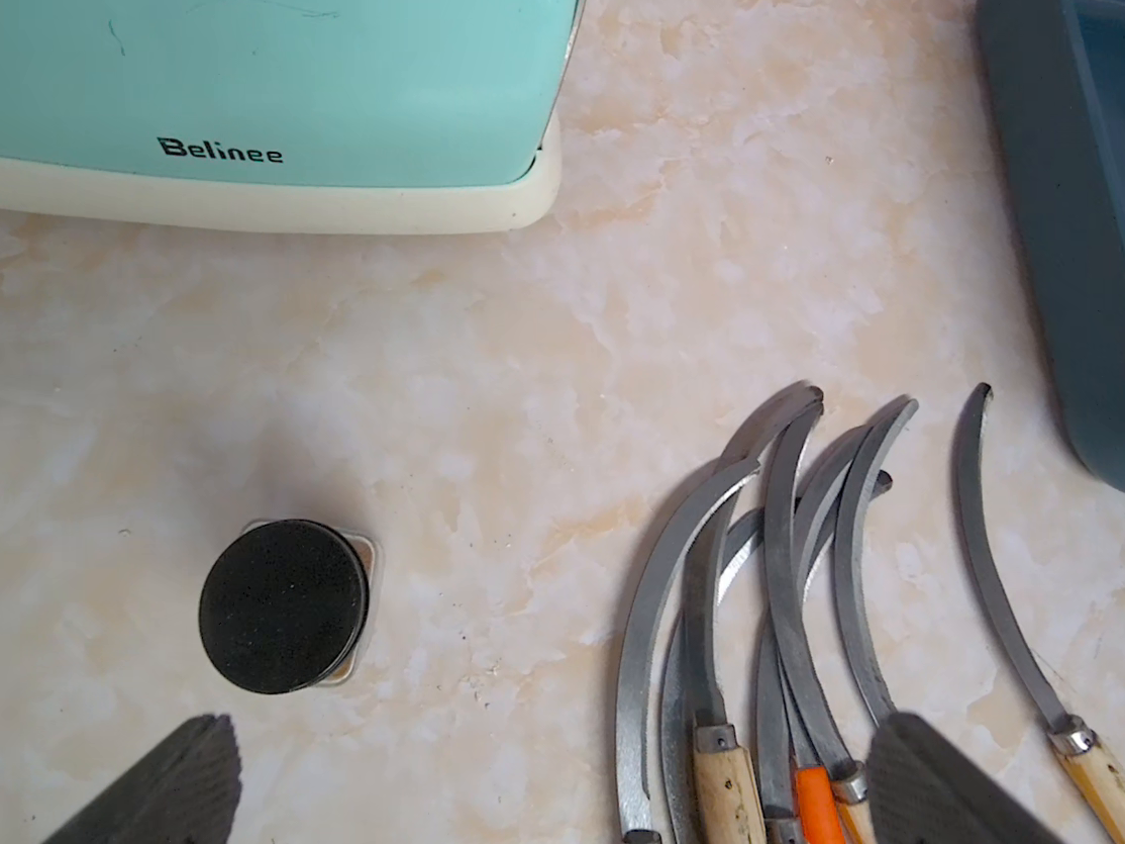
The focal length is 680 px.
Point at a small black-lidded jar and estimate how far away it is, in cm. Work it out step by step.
Location: (286, 607)
Opposite edges: (201, 596), (368, 617)
Size in pixels = √((368 − 201)² + (617 − 596)²) = 168 px
Actual size ≈ 4.3 cm
Distance = focal length × actual size / size in pixels = 680 × 4.3 / 168 = 17.4 cm
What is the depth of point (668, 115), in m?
0.377
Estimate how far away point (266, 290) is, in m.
0.303
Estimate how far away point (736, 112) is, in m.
0.389
